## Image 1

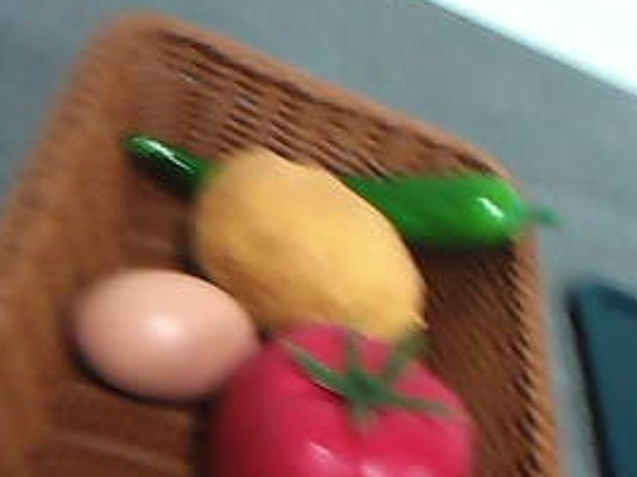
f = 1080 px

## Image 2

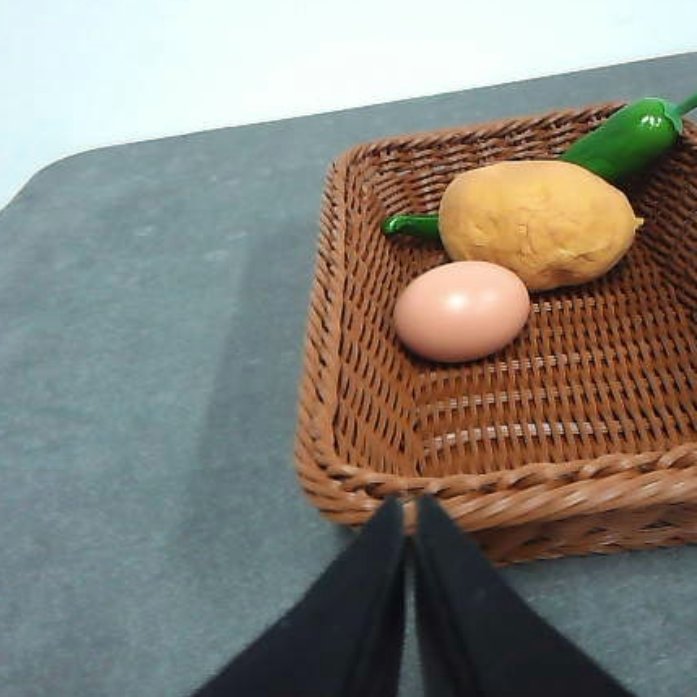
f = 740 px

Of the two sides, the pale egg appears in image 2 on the right.
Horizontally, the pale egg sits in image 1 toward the left.
